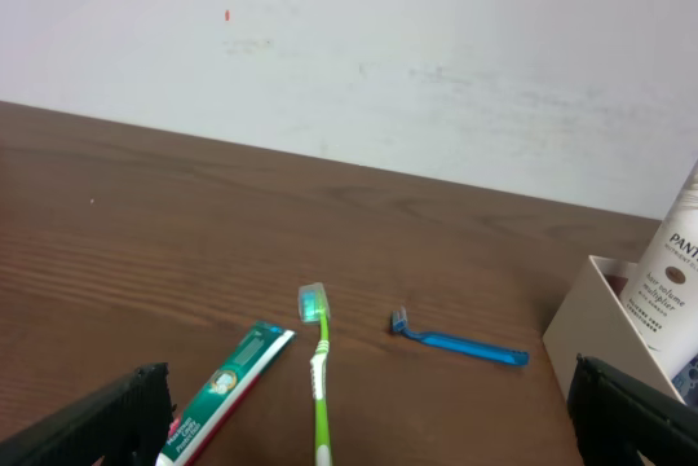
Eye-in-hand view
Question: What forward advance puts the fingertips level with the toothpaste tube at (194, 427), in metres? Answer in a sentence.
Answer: In the pointing direction, the distance still to close between the jaws and the toothpaste tube at (194, 427) is 0.087 metres.

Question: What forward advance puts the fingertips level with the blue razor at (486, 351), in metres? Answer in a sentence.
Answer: In the pointing direction, the distance still to close between the jaws and the blue razor at (486, 351) is 0.188 metres.

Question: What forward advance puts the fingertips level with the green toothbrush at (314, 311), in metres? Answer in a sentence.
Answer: In the pointing direction, the distance still to close between the jaws and the green toothbrush at (314, 311) is 0.202 metres.

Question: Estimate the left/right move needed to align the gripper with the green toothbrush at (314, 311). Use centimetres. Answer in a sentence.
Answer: To be in line with the green toothbrush at (314, 311), the fingertips should slide 3.8 centimetres left.

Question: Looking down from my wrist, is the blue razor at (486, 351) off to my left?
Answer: nope

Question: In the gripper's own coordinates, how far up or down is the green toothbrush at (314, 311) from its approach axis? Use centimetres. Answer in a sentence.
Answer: The gripper's vertical error to the green toothbrush at (314, 311), expressed in its own frame, is 13.0 centimetres down.

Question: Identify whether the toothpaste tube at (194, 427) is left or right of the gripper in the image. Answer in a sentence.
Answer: To center on the toothpaste tube at (194, 427), the arm must translate left.

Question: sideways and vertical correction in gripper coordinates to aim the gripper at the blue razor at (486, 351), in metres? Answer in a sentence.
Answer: The alignment correction needed for the blue razor at (486, 351) in the gripper's frame is 0.099 metres right and 0.158 metres down.

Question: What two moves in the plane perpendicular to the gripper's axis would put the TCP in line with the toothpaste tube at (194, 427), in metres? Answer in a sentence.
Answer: The alignment correction needed for the toothpaste tube at (194, 427) in the tool frame is 0.091 metres left and 0.123 metres down.

